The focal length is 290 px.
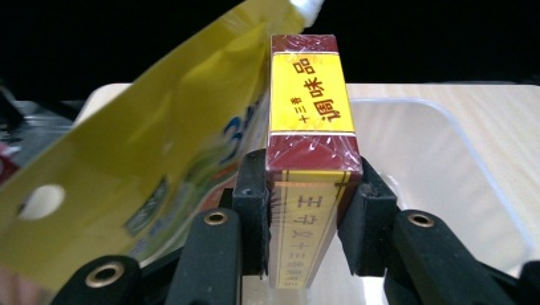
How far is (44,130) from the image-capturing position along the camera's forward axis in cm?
119.2

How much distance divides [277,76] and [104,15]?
2.985 ft

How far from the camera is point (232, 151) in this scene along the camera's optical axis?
0.12 metres

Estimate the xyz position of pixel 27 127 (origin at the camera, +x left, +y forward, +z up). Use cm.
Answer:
(101.0, 120.2, 10.2)

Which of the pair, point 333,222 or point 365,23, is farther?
point 365,23

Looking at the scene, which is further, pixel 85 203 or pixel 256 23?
pixel 256 23

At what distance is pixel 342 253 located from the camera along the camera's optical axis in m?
0.24

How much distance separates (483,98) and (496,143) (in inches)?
3.08

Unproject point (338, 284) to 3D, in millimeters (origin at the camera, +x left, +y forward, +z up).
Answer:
(-55, 229, -105)

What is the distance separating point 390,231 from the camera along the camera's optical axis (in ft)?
0.24

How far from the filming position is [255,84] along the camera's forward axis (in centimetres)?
9.2

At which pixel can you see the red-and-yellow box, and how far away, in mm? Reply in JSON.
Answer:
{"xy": [309, 157], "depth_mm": 75}

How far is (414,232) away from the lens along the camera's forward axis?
0.209 ft

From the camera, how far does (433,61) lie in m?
0.86

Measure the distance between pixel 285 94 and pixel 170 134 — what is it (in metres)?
0.04

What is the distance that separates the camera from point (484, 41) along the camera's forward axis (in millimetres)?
803

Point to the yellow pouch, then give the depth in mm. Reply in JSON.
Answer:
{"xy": [145, 157], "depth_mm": 73}

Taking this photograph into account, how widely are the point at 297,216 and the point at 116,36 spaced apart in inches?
37.46

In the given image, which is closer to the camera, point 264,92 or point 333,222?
point 333,222
